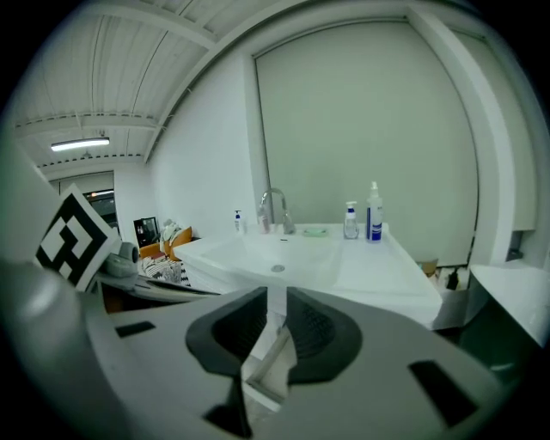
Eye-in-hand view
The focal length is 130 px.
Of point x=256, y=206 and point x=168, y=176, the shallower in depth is point x=256, y=206.
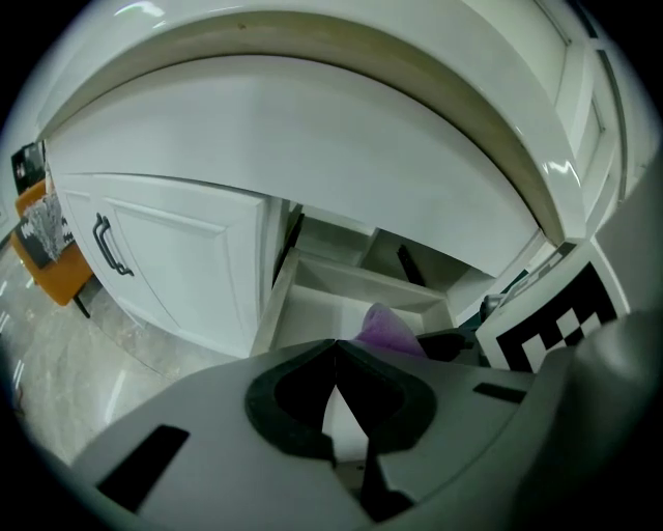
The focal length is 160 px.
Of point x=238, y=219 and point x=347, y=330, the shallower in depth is point x=238, y=219.
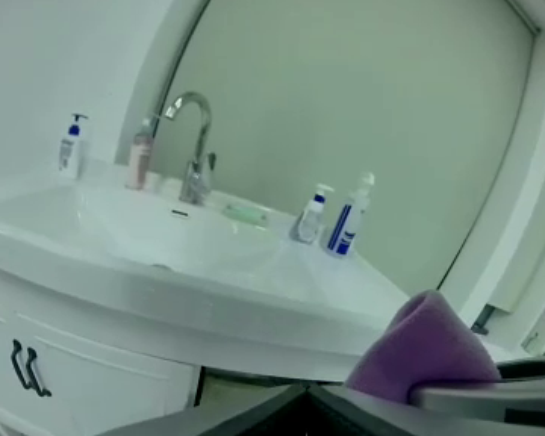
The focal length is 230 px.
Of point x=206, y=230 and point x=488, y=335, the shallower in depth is point x=206, y=230.
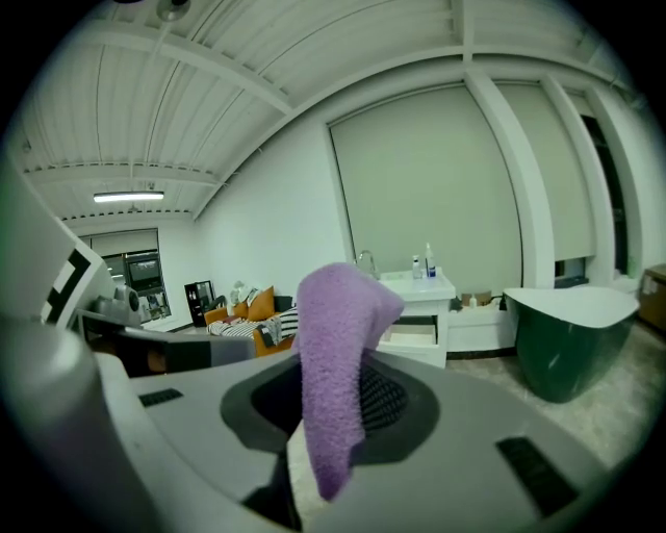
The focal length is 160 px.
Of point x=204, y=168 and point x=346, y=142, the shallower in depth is point x=346, y=142.
